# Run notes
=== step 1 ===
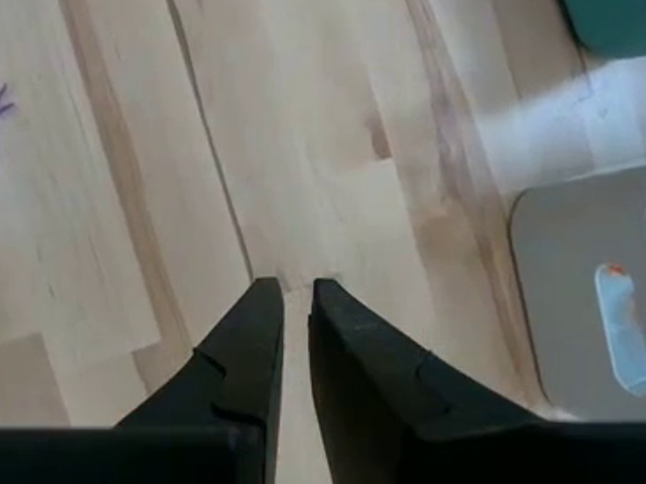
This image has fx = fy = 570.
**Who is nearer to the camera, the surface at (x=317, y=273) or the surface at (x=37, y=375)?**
The surface at (x=37, y=375) is the nearer one.

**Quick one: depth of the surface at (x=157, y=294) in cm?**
Approximately 22.9 cm.

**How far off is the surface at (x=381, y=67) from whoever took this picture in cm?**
About 27.9 cm.

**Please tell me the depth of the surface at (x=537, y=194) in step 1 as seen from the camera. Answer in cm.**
The camera is 30.5 cm from the surface at (x=537, y=194) in step 1.

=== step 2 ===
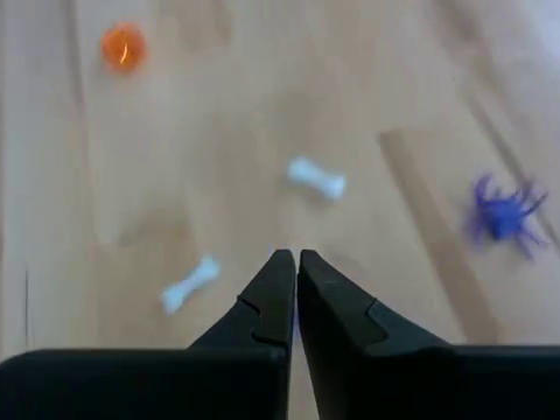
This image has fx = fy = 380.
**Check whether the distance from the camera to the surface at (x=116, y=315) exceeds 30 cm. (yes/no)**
No

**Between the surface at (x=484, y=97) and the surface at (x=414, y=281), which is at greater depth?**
It would be the surface at (x=484, y=97).

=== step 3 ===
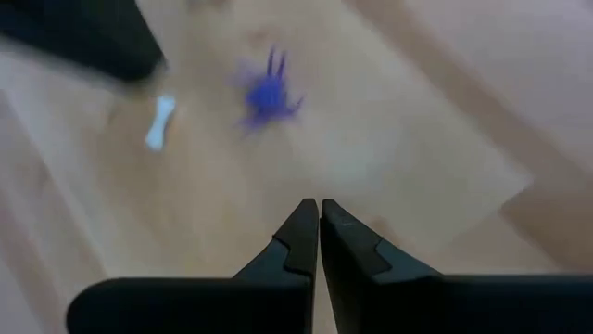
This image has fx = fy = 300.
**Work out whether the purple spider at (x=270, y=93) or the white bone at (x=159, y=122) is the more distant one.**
I think the white bone.

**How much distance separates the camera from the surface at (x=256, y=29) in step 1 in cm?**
It's roughly 25.0 cm from the lens.

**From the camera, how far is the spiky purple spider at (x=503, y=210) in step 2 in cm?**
The depth is 14.6 cm.

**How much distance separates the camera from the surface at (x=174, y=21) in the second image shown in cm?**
Roughly 20.1 cm from the viewpoint.

